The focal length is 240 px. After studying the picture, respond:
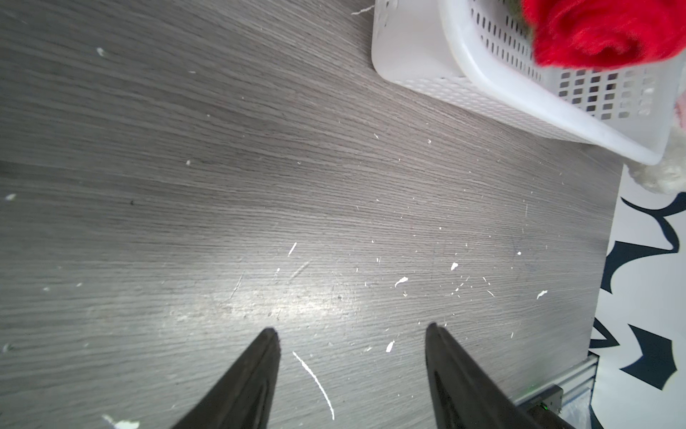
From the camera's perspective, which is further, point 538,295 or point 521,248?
point 538,295

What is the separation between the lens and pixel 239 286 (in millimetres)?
157

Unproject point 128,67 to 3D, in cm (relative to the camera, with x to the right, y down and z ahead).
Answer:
(-10.9, -6.6, 11.9)

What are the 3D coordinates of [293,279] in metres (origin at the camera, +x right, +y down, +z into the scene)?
(-0.039, 0.049, 0.174)

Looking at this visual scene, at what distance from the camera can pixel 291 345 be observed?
0.179 metres

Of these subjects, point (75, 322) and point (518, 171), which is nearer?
point (75, 322)

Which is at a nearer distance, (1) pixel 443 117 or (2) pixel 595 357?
(1) pixel 443 117

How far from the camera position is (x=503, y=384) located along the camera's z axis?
0.347m

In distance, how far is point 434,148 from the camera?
9.00 inches

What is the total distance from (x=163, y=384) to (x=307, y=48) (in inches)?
8.46

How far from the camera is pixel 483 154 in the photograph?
0.267 m

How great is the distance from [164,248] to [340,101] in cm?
14.3

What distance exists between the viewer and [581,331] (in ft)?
1.610

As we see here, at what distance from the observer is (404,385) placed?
0.245 metres

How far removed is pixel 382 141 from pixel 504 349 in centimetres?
33.7

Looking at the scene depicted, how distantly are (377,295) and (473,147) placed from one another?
0.177m

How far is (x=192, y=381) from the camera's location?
14.9cm

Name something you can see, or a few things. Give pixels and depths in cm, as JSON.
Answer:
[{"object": "bare table", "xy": [185, 186], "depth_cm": 13.7}]
